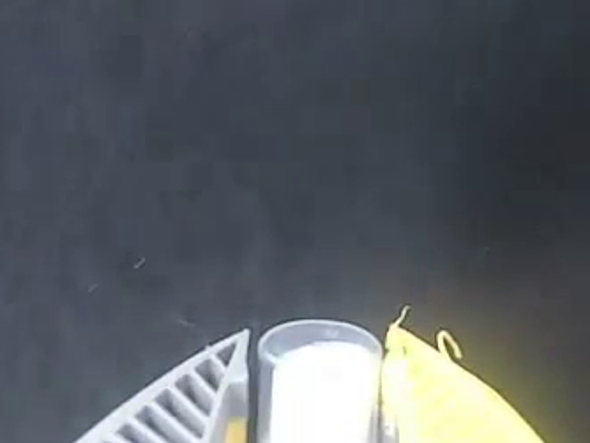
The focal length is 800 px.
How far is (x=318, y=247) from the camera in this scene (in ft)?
0.62

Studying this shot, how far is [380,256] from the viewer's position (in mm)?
186

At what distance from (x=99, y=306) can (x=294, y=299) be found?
0.156ft

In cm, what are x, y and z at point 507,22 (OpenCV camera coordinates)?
(4.6, -4.3, 17.1)

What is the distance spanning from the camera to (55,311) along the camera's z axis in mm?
200

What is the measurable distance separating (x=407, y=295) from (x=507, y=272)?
0.079ft

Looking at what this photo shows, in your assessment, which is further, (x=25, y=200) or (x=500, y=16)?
(x=25, y=200)

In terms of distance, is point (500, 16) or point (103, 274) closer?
point (500, 16)

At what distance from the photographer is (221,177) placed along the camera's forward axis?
0.19 m

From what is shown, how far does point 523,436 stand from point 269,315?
0.324ft

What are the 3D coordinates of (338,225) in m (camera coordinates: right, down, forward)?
(0.010, 0.001, 0.186)

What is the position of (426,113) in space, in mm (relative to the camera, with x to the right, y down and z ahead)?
(29, -24, 177)

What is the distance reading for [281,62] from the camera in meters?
0.18

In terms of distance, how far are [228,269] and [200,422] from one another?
0.09 m

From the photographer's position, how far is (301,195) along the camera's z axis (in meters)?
0.18

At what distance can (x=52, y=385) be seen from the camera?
20.6 cm

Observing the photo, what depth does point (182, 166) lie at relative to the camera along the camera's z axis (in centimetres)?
18.8

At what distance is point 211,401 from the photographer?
4.31 inches

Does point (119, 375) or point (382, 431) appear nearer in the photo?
point (382, 431)

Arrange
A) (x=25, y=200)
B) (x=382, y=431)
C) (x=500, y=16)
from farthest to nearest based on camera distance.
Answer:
(x=25, y=200)
(x=500, y=16)
(x=382, y=431)

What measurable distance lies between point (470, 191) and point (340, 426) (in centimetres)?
8.2

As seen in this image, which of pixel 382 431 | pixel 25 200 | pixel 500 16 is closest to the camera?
pixel 382 431

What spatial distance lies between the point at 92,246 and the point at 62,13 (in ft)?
0.17
